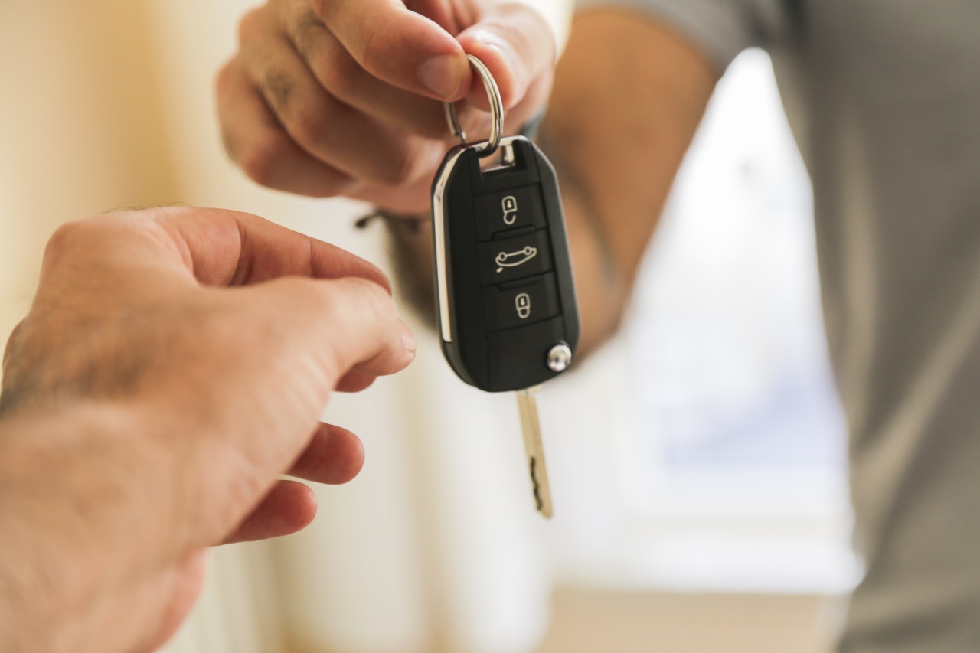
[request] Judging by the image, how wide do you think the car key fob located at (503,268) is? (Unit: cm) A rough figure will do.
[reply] roughly 4 cm
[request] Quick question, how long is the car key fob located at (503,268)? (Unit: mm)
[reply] roughly 72 mm
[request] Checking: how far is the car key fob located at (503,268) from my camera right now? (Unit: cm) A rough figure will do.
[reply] roughly 37 cm
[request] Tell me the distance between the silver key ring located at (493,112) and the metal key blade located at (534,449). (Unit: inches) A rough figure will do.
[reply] roughly 4 in
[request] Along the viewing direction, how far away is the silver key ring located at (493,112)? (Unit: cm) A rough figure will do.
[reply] roughly 37 cm
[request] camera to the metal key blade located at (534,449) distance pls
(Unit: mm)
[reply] roughly 391 mm
